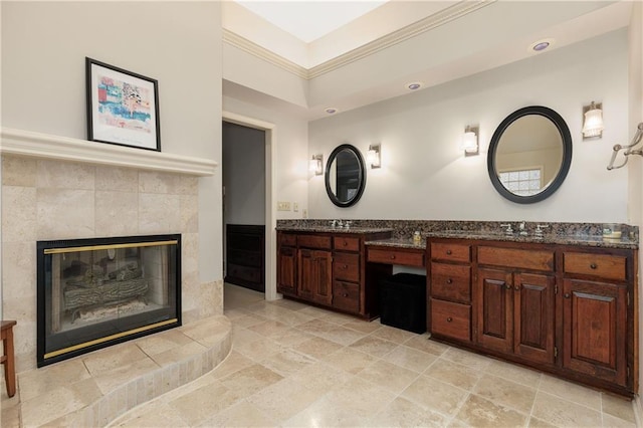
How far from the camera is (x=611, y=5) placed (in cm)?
210

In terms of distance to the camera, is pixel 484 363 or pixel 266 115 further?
pixel 266 115

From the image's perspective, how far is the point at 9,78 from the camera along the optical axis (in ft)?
6.19

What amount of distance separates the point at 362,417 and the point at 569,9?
10.2 ft

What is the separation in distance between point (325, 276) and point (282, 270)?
2.40 feet

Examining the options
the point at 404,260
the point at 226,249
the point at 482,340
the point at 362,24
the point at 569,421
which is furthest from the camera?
the point at 226,249

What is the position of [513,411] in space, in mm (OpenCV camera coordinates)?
(1114, 1143, 1787)

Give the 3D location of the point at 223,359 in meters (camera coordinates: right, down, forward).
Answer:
(-0.76, 1.13, 2.41)

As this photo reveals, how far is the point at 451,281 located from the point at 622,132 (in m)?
1.70

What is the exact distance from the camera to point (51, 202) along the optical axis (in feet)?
6.75

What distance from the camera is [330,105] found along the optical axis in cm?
397

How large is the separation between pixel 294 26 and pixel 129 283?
3.30m

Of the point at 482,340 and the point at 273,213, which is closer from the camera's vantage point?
the point at 482,340

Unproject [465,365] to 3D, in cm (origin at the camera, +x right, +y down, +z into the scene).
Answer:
(109, 114, 234)

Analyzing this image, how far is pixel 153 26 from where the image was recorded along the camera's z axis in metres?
2.53

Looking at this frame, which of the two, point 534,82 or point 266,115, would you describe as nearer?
point 534,82

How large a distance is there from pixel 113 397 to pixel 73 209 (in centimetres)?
127

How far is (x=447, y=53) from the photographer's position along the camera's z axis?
9.25 feet

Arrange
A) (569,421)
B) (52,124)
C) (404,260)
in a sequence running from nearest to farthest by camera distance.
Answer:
(569,421) → (52,124) → (404,260)

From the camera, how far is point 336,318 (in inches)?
134

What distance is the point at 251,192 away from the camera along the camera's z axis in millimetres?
4816

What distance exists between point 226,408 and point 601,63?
368cm

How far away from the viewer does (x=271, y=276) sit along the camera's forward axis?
13.7 ft
